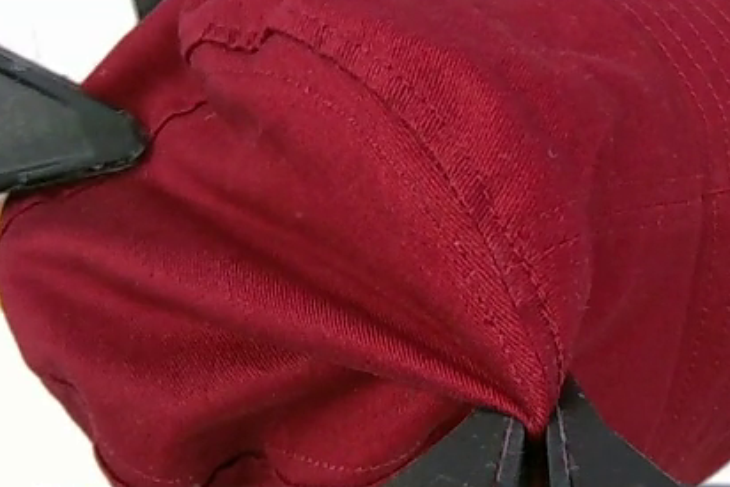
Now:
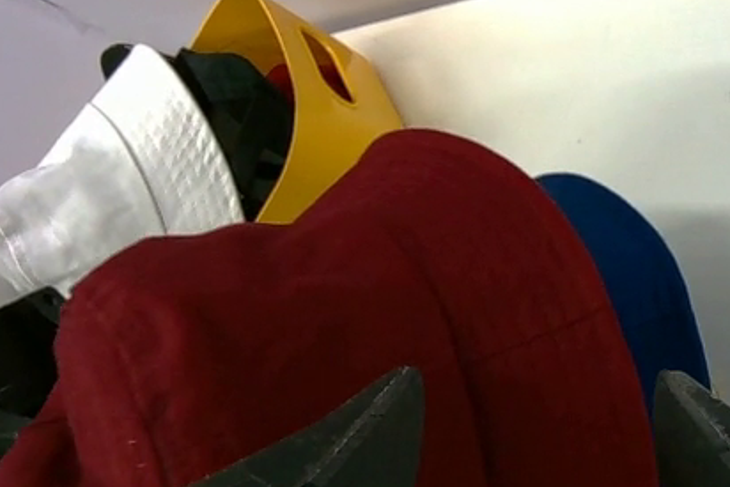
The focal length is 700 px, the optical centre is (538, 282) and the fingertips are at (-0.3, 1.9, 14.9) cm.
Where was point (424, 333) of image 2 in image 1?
[685, 152]
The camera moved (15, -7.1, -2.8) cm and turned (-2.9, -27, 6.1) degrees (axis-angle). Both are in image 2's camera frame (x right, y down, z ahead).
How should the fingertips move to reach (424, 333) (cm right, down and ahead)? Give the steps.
Match in image 1: (685, 152)
Lens distortion: small
Corrected for the turn = (685, 152) rotated by (2.9, 27, -6.1) degrees = (1083, 37)
Shift in x = 1083 - 424 = 659 px
Pixels from centre = 1083 - 538 = 545 px
Depth = (focal length * move right - pixels from centre * move ahead) / shift = (700 * 15 - 545 * (-2.8)) / 659 = (10500 - (-1526)) / 659 = 12026 / 659 = 18.2 cm
Right of the camera = (x - centre x) * depth / focal length = (424 - 538) * 18.2 / 700 = -3.0 cm
Down from the camera = (y - centre y) * depth / focal length = (333 - 282) * 18.2 / 700 = 1.3 cm
Offset = (right, down, depth) - fingertips = (-3.0, 1.3, 18.2) - (-0.3, 1.9, 14.9) = (-2.7, -0.6, 3.3) cm
Between the fingers? no
